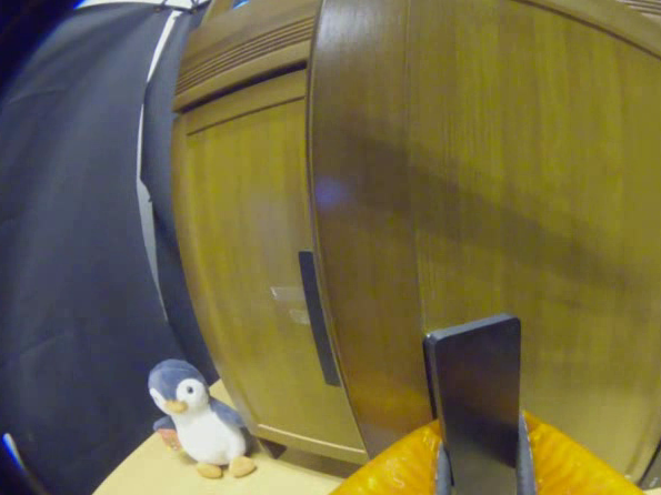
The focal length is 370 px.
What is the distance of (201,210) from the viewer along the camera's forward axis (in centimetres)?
40.3

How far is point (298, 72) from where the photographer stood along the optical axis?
30.7 cm

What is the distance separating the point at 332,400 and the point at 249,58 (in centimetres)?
43.6

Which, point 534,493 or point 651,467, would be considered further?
point 651,467

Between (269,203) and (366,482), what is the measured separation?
0.306 m

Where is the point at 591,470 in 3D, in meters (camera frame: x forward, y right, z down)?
(0.061, 0.066, 0.074)

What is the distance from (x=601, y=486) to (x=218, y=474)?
688 millimetres

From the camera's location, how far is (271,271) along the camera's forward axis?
37.4 centimetres

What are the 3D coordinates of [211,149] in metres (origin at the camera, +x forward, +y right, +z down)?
(0.377, -0.146, -0.123)

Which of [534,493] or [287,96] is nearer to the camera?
[534,493]

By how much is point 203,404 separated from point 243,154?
451 mm

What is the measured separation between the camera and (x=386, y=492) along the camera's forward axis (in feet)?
0.253

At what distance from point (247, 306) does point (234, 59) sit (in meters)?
0.309

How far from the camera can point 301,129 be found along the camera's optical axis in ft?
1.044

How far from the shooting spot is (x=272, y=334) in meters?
0.402

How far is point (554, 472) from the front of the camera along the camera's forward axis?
0.219 ft

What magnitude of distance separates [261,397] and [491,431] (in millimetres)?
438

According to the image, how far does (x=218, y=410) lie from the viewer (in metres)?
0.553

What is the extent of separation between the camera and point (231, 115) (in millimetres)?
356

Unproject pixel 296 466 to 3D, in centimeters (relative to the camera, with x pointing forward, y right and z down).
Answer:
(53.3, -10.8, 42.9)
